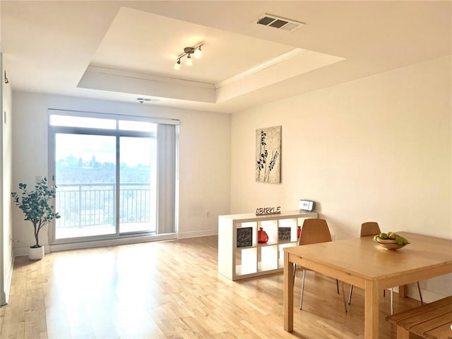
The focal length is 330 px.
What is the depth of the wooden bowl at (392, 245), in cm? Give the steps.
Opposite edges: (375, 242), (408, 244)
Actual span ~ 28.3 cm
Apparent span = sqrt((408 - 375)**2 + (244 - 242)**2) = 33 px
Depth = focal length * actual span / apparent span = 330 * 28.3 / 33 = 283.0 cm
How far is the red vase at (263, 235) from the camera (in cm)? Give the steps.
Opposite edges: (261, 227), (261, 243)
Actual span ~ 22.0 cm
Apparent span = 243 - 227 = 16 px
Depth = focal length * actual span / apparent span = 330 * 22.0 / 16 = 453.8 cm
